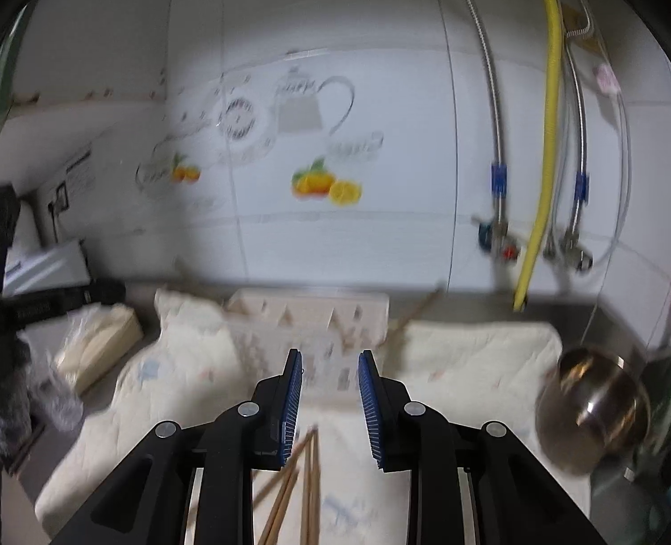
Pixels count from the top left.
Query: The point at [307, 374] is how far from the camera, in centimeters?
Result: 31.3
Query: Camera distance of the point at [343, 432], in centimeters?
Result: 30.3
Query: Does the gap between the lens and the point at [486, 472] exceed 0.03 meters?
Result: Yes
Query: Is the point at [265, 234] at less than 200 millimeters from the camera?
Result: No
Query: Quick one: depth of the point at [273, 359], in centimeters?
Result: 31.3
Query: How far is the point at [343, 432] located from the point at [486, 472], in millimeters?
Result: 299
